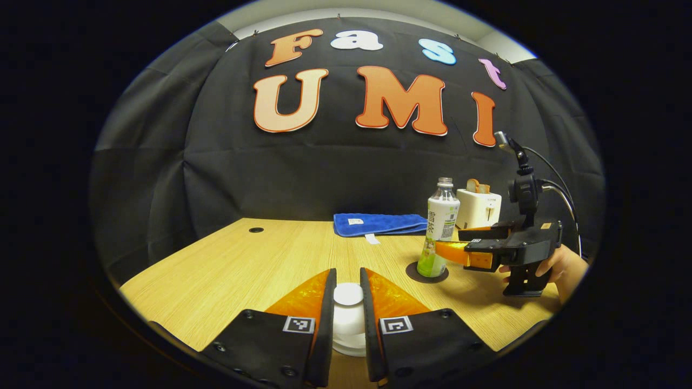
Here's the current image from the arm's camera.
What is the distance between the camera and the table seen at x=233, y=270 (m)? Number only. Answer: 0.269
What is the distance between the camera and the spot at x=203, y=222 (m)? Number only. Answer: 0.592
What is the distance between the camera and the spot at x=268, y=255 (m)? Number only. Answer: 0.369
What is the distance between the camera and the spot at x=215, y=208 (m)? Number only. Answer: 0.611
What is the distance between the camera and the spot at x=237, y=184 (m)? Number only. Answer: 0.605
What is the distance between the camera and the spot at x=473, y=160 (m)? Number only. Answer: 0.526
